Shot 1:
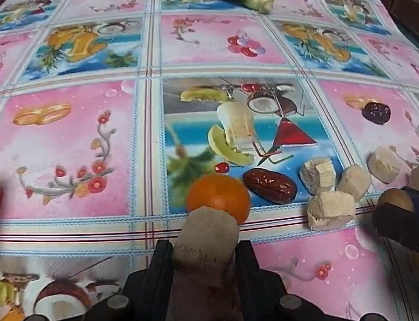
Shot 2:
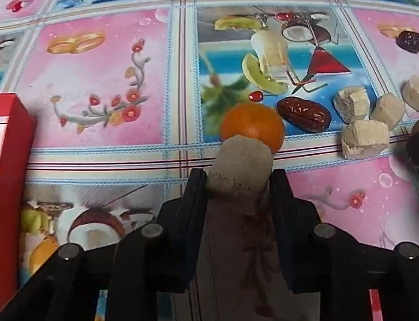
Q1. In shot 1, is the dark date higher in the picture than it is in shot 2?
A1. no

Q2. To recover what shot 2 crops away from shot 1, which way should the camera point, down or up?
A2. up

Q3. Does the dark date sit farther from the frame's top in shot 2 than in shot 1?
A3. no

